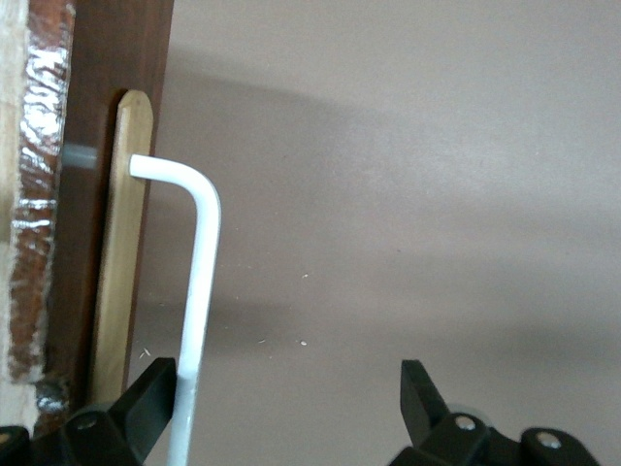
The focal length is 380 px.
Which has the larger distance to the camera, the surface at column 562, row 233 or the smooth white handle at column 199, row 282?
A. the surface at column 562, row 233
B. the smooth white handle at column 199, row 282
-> A
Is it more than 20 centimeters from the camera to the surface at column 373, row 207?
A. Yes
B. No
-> A
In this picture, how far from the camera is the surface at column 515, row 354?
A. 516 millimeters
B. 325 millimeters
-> B
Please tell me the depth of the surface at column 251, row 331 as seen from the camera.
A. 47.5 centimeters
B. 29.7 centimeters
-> B
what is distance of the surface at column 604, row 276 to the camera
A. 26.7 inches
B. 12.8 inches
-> B
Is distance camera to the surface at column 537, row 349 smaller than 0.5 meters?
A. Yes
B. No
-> A
